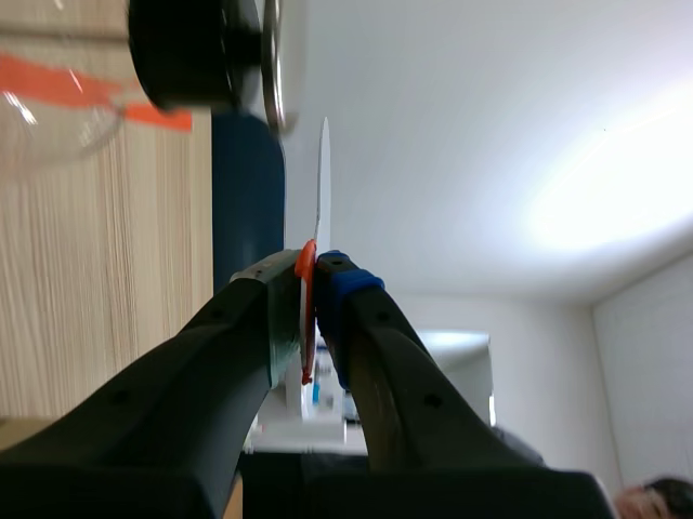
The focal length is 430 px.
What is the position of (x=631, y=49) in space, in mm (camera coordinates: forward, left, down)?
(1097, -731, -546)

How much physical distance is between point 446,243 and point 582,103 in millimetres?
972

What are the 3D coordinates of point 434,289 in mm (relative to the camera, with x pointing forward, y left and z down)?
(2668, -511, 204)

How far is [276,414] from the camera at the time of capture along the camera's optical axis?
7.700 feet

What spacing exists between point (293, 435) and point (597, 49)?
7.122ft

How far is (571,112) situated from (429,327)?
1.69 metres

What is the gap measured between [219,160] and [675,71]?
1.29 m

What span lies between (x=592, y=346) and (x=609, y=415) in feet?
1.37

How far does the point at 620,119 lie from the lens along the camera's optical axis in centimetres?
132.8

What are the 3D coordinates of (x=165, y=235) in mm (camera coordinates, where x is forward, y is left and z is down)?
(388, 173, -20)

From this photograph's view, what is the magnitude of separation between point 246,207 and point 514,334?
2503 millimetres

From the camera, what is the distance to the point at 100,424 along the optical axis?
2.24 inches

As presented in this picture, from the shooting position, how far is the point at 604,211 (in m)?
1.80

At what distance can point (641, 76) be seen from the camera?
46.25 inches

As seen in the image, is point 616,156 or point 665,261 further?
point 665,261

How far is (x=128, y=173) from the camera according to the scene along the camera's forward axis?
318mm

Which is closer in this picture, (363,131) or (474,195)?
(363,131)

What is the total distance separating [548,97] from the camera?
4.147 ft

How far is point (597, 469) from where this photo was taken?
240.2cm

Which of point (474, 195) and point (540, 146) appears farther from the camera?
point (474, 195)

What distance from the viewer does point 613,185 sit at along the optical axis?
5.352ft

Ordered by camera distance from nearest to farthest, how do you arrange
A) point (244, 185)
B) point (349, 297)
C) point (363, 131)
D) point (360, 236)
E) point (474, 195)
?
point (349, 297)
point (244, 185)
point (363, 131)
point (474, 195)
point (360, 236)

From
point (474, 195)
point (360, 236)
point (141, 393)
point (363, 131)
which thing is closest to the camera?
point (141, 393)
